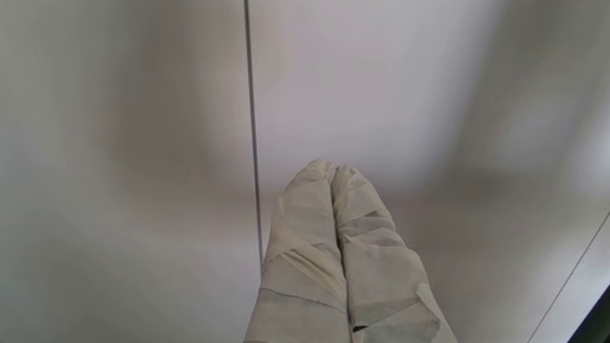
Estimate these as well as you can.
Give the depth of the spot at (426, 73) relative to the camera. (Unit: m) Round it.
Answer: It's 0.55 meters away.
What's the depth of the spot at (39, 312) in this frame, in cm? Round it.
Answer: It's roughly 88 centimeters from the lens.
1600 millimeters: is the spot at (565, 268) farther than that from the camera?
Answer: no
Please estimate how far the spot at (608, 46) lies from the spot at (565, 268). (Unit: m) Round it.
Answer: Close to 0.36 meters.
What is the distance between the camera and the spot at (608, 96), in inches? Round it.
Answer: Somewhere near 23 inches.
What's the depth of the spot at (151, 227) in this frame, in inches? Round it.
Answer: 28 inches from the camera.
